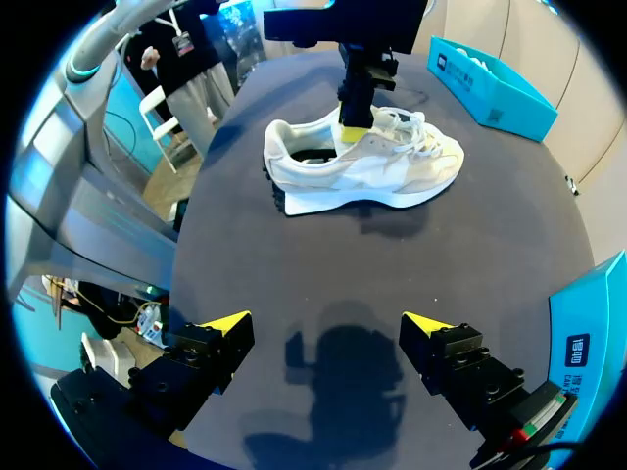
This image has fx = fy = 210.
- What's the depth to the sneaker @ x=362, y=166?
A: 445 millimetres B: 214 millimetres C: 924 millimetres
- B
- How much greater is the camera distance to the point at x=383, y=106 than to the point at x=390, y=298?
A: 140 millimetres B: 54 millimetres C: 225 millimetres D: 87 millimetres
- A
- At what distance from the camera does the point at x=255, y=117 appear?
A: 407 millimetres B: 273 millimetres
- A
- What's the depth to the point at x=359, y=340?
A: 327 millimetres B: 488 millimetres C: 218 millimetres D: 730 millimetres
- C
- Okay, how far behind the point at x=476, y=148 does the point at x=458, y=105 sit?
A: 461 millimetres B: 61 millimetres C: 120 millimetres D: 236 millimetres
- B
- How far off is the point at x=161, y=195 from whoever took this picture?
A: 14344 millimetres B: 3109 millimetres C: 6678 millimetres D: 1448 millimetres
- D
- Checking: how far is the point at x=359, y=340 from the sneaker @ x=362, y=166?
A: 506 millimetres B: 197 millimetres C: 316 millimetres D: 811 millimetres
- B
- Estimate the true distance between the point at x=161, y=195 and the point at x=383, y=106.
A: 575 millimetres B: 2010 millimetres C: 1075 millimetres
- B
